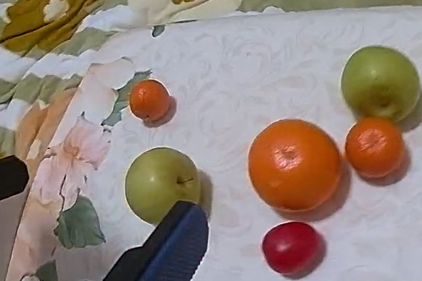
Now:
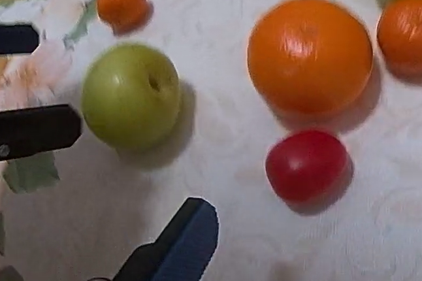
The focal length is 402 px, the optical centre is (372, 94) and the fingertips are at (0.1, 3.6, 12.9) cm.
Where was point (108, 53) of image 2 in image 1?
[144, 155]
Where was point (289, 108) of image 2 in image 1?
[278, 205]
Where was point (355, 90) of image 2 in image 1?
[328, 191]
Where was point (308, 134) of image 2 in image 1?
[292, 225]
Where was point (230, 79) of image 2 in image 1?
[237, 174]
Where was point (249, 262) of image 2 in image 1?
out of view
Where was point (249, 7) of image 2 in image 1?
[252, 111]
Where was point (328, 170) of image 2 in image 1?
[307, 249]
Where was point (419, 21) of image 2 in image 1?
[375, 141]
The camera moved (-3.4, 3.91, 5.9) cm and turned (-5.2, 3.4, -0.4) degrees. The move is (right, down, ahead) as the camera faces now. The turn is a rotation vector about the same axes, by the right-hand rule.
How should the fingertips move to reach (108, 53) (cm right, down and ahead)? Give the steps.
Match in image 1: (144, 155)
Lens distortion: too large to triangulate
Depth ≈ 16.5 cm
Right of the camera ≈ -12.9 cm
Down from the camera ≈ -2.0 cm
From the fingertips = (right, down, depth) − fingertips = (-12.9, -2.0, 16.5) − (0.1, 3.6, 12.9) = (-13.0, -5.6, 3.6) cm
Between the fingers? no
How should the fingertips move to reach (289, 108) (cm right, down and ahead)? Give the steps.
Match in image 1: (278, 205)
Lens distortion: too large to triangulate
Depth ≈ 16.9 cm
Right of the camera = (x − centre x) × depth / focal length = (289 − 372) × 16.9 / 402 = -3.5 cm
Down from the camera = (y − centre y) × depth / focal length = (108 − 94) × 16.9 / 402 = 0.6 cm
From the fingertips = (right, down, depth) − fingertips = (-3.5, 0.6, 16.9) − (0.1, 3.6, 12.9) = (-3.6, -3.0, 4.0) cm
Between the fingers? no
